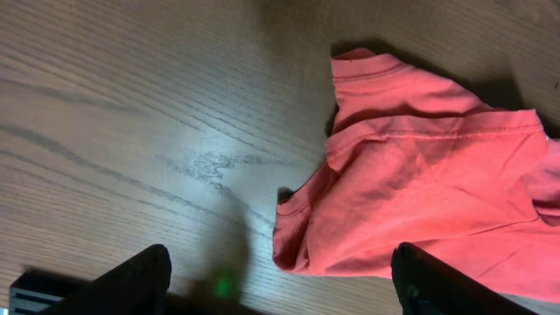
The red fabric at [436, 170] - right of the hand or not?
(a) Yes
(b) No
a
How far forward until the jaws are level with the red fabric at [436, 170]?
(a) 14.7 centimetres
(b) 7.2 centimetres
a
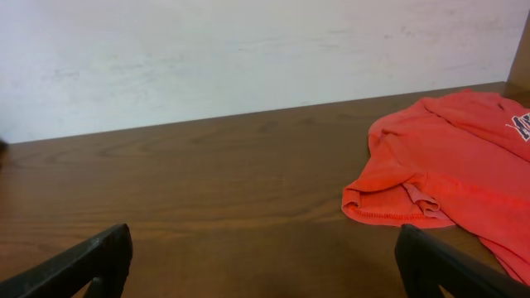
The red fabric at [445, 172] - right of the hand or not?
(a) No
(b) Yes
b
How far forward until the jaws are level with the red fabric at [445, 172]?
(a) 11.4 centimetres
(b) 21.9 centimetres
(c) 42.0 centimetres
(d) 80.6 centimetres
b
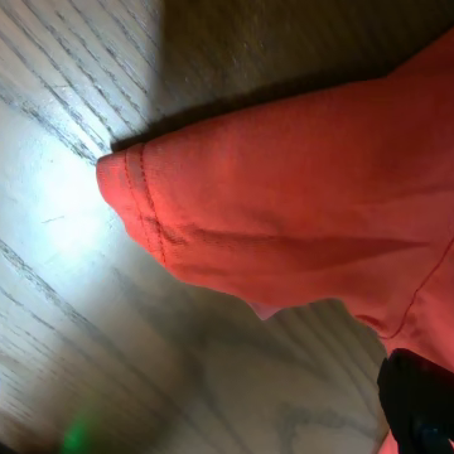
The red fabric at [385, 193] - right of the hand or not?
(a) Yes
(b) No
a
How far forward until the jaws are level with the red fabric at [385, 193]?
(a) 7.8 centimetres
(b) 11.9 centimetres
a
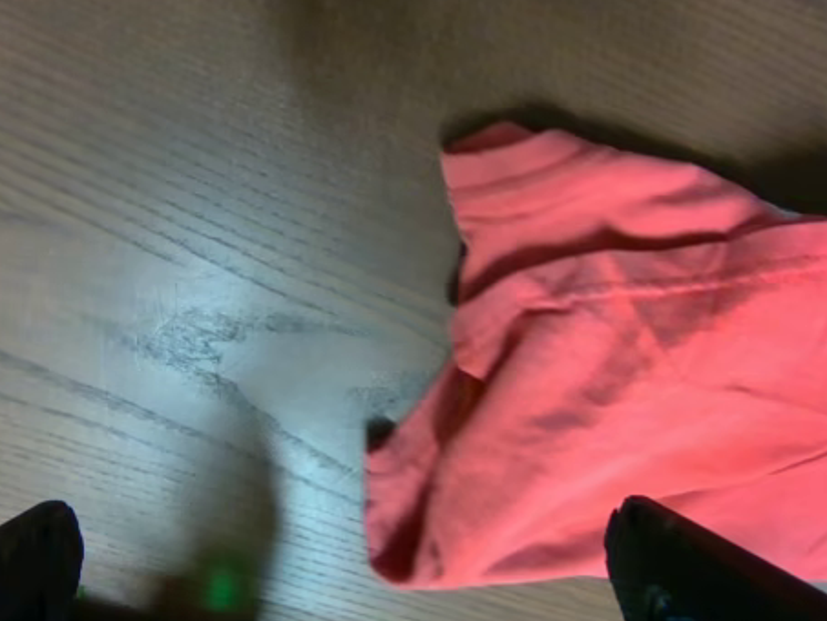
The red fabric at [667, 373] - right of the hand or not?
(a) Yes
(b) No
a
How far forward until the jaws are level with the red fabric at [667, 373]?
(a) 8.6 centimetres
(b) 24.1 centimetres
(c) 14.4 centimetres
c
